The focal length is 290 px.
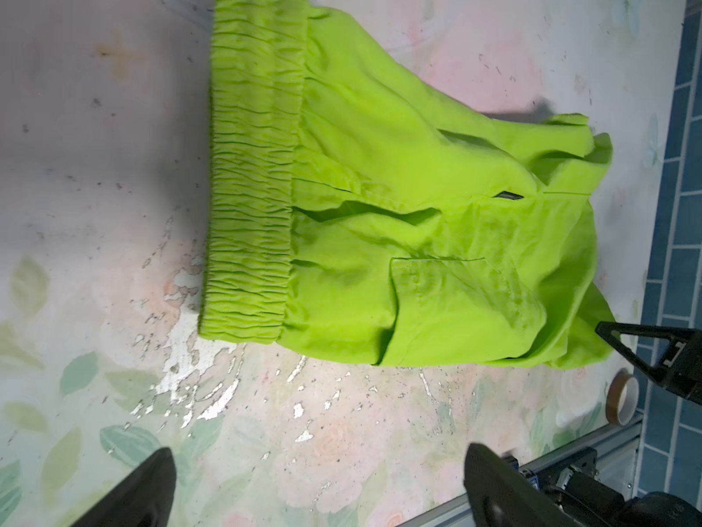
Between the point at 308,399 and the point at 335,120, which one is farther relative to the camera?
the point at 308,399

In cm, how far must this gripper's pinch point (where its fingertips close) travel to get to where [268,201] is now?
12.3

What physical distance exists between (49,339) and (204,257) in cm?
9.6

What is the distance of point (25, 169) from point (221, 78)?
0.382 ft

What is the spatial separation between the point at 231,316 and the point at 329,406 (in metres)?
0.140

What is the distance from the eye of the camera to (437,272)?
0.249 m

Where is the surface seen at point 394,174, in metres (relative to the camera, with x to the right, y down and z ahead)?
(0.030, -0.060, 0.227)

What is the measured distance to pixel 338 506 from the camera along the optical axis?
0.265 metres

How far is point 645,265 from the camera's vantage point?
0.607m

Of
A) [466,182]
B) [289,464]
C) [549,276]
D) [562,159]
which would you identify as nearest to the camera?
[289,464]

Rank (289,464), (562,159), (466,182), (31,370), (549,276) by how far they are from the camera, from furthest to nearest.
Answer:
(549,276), (562,159), (466,182), (289,464), (31,370)

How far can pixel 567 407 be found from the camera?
495 millimetres

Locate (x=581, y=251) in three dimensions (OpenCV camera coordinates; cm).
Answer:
(28.1, -1.2, 40.3)

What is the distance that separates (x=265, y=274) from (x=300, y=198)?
0.064 m

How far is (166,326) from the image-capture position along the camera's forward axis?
7.21 inches

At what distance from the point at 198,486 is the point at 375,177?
0.249 meters

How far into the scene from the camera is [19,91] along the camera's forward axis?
14.4 cm

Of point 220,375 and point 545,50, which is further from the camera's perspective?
point 545,50

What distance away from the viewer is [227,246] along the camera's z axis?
0.157m

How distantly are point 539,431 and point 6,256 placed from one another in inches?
23.97

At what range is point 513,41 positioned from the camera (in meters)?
0.361

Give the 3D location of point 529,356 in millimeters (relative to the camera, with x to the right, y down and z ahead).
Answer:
(193, 97, 342)

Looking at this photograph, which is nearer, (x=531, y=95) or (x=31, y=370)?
(x=31, y=370)

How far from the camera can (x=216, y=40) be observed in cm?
14.7

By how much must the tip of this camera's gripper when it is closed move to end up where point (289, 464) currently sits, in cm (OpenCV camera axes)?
(-4.1, 10.2, 14.7)

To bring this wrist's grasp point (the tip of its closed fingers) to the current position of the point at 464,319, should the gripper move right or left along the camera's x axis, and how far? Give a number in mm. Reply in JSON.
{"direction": "right", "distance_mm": 104}

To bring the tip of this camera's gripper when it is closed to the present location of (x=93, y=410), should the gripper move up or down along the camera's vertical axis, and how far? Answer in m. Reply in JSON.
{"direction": "down", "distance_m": 0.027}
